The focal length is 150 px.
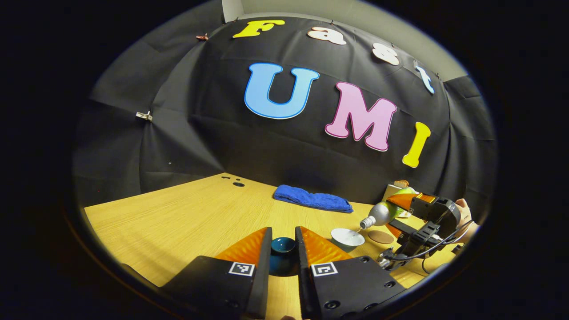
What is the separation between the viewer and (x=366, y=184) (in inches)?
27.99

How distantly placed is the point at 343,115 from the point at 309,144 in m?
0.24

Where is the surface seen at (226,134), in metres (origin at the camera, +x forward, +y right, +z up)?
(0.659, -0.306, 0.160)

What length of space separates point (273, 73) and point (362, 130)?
55.4 centimetres

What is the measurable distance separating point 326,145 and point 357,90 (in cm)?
38.4

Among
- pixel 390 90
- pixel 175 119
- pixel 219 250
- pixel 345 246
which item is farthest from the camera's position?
pixel 390 90

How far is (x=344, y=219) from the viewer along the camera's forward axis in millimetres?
467

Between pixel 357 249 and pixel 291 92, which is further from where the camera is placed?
pixel 291 92

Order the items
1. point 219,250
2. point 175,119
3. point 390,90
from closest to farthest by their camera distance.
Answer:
point 219,250 → point 175,119 → point 390,90

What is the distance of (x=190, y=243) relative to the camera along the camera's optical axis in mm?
159

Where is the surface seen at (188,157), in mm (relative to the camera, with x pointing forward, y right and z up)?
(626, -522, 36)

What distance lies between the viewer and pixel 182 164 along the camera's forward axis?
2.001 feet

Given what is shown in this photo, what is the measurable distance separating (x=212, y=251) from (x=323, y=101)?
0.73 m

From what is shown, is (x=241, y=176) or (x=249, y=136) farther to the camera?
(x=241, y=176)

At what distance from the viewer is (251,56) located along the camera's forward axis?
540 mm

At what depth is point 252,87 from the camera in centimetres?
58.4

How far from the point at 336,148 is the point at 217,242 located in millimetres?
646

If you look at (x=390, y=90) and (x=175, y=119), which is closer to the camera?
(x=175, y=119)

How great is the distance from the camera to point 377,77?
0.57 meters

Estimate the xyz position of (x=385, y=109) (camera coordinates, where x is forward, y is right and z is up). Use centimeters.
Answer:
(60.5, 54.0, 33.9)

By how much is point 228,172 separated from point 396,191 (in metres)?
0.94

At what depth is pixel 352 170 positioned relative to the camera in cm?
69.7

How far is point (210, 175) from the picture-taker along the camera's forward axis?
28.32 inches
